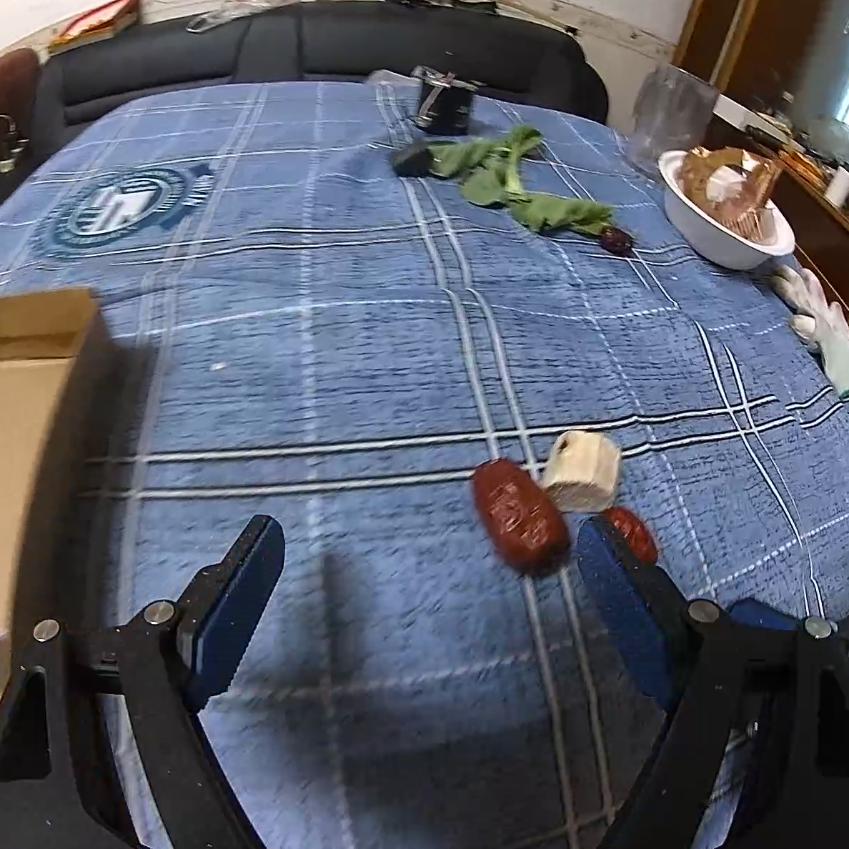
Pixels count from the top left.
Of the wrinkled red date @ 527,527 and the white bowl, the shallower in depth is the wrinkled red date.
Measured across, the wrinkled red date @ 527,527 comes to 0.023 meters.
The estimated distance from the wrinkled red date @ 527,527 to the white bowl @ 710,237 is 0.313 meters.
